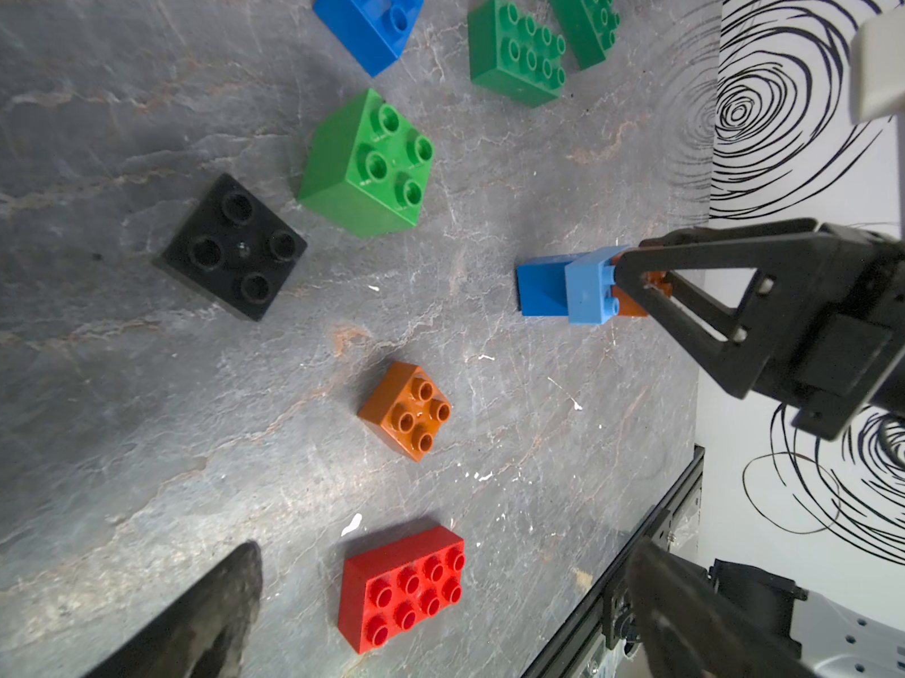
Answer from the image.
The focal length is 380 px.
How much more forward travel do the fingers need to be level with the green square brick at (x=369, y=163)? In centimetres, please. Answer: Approximately 7.2 cm.
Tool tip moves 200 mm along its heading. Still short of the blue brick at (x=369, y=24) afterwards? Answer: no
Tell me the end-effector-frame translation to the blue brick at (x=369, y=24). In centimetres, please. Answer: Shift 2.8 cm left, 12.4 cm up and 11.8 cm forward.
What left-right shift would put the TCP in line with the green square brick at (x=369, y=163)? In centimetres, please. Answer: That's 2.4 cm left.
